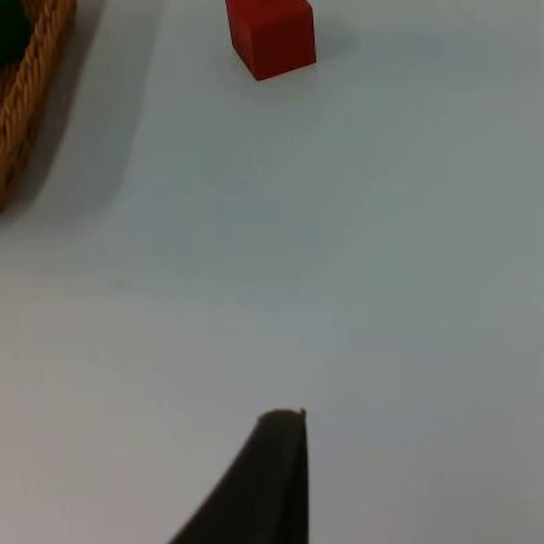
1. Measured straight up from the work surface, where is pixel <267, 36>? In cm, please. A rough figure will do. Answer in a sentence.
It's 4 cm up.
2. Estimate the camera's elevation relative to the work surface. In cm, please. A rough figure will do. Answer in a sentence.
It's 39 cm up.
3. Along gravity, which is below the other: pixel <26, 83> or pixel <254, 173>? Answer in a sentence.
Pixel <254, 173> is lower.
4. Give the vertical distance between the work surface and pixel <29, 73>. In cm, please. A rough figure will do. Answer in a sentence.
Its height is 6 cm.
